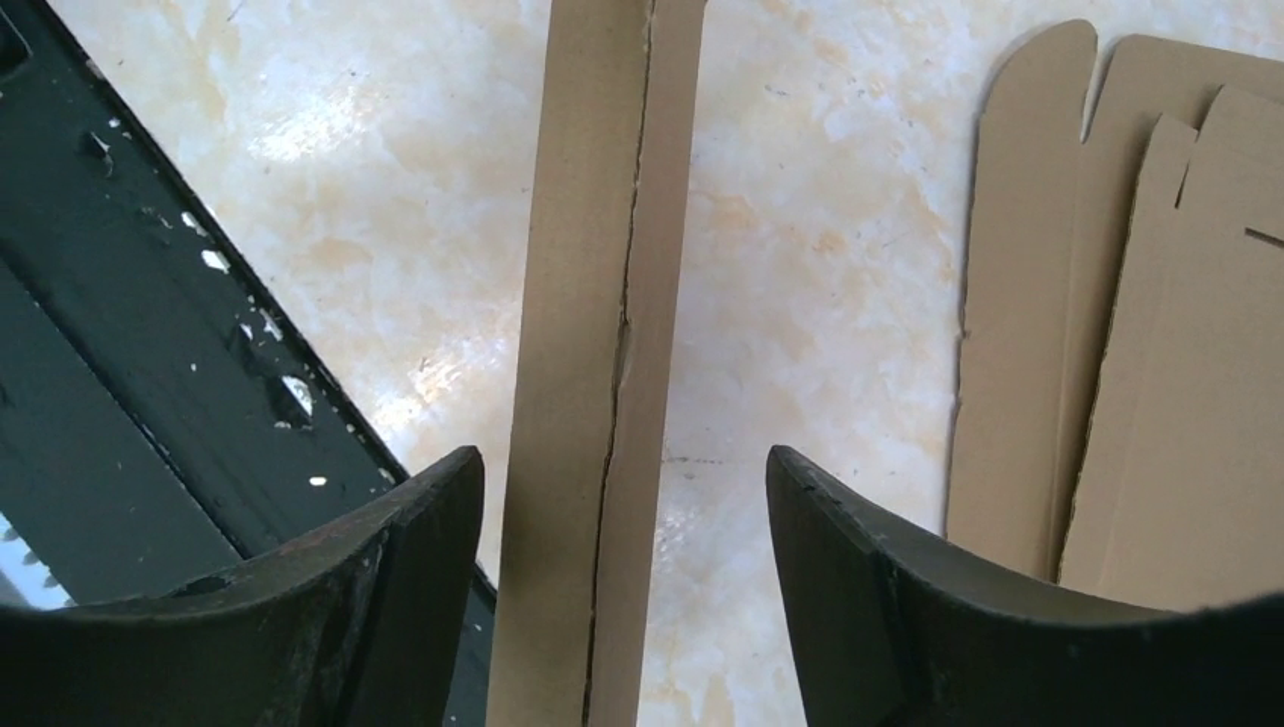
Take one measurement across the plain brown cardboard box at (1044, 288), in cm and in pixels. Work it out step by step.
Physical size ≈ 25.1 cm
Edges: (950, 486), (1163, 39)
Apparent size = √((1163 - 950)² + (486 - 39)²) = 495 px
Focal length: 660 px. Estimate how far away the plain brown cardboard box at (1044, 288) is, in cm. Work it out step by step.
Distance = focal length · physical size / apparent size = 660 · 25.1 / 495 = 33.5 cm
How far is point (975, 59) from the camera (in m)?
0.315
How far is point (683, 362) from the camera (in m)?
0.288
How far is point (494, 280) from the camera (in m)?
0.275
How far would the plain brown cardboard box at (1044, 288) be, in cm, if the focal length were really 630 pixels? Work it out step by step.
Distance = focal length · physical size / apparent size = 630 · 25.1 / 495 = 31.9 cm
